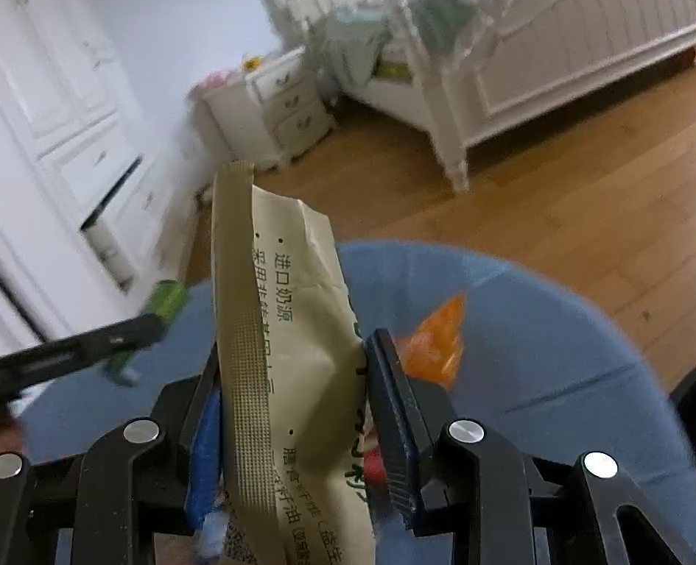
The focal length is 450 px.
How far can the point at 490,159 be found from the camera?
5.568 feet

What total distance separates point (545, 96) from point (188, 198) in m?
1.897

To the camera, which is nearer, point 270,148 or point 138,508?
point 138,508

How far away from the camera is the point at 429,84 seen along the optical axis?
1.355 m

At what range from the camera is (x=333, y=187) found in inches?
81.82

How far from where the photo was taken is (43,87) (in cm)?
110.3

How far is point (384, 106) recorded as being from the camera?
2.038 m

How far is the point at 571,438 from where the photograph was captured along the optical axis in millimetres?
202

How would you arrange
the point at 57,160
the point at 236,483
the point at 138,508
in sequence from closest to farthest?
the point at 138,508
the point at 236,483
the point at 57,160

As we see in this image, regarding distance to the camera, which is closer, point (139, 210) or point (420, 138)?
point (139, 210)

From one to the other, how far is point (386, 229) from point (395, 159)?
61.4cm

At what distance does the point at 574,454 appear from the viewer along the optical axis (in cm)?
19.4

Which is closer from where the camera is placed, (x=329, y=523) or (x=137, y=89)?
(x=329, y=523)

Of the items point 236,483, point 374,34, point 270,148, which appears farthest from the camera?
point 270,148

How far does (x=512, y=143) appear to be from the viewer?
5.679ft

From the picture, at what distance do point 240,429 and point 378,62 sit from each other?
204.4 cm

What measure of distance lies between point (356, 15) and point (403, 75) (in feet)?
3.436

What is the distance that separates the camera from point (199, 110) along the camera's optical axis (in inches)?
101.72

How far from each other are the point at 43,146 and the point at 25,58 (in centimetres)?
35.3

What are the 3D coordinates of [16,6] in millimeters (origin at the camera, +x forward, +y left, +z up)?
(1020, 1102, 917)

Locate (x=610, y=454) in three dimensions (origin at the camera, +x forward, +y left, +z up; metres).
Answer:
(0.184, -0.128, -0.085)

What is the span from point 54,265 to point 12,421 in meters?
0.902

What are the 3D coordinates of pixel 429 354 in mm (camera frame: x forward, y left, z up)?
(258, -47, -41)
